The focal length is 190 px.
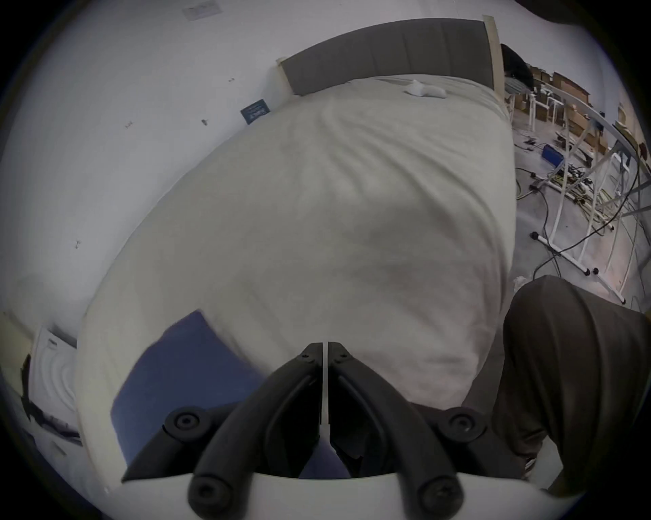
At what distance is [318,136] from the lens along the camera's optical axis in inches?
12.95

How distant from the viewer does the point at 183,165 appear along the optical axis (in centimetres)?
77.6

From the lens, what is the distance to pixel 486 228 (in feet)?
0.43

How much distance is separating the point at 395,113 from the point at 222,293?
1.512 feet

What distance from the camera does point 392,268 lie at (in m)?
0.14

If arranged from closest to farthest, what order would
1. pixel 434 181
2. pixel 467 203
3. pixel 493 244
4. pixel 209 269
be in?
pixel 493 244 < pixel 467 203 < pixel 434 181 < pixel 209 269

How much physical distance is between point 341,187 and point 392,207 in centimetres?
7.0

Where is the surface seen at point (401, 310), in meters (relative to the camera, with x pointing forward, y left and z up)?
(0.121, -0.051, -0.033)

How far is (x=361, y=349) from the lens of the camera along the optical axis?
0.11 meters

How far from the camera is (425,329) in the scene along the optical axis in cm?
11.0

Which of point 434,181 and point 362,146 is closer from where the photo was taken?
point 434,181

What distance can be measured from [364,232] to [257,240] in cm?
11.8

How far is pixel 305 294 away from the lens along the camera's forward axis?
151 millimetres

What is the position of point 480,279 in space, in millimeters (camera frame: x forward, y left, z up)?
(116, -118, -14)

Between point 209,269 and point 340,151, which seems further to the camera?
point 340,151

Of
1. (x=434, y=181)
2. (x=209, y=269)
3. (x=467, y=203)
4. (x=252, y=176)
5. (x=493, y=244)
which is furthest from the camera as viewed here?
(x=252, y=176)

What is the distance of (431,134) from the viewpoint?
238mm

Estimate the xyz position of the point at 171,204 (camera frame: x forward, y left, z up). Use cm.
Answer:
(45.2, 47.2, 17.1)

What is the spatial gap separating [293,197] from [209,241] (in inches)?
5.34

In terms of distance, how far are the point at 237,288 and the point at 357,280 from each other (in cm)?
11.6

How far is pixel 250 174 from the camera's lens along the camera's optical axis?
325mm

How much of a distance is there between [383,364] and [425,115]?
44.3cm

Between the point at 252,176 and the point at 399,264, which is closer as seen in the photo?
the point at 399,264
